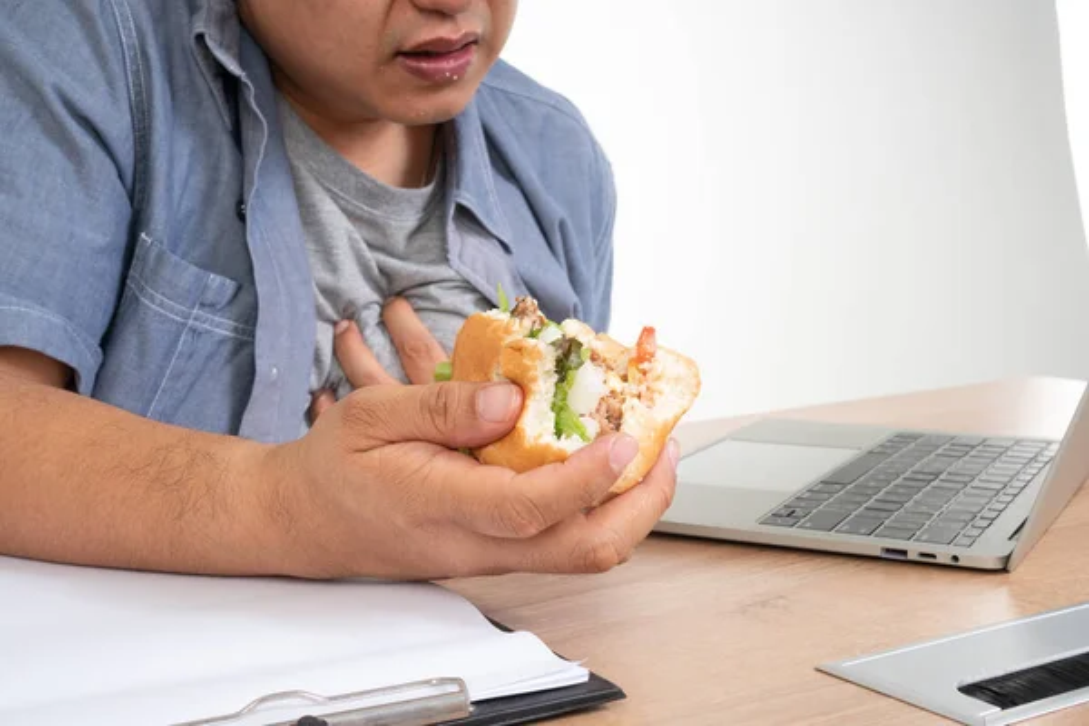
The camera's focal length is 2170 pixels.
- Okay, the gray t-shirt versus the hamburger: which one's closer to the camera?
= hamburger
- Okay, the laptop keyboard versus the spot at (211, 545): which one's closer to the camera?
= spot at (211, 545)
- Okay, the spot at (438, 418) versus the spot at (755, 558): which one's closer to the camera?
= spot at (438, 418)
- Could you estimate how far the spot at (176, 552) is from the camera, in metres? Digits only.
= 0.908
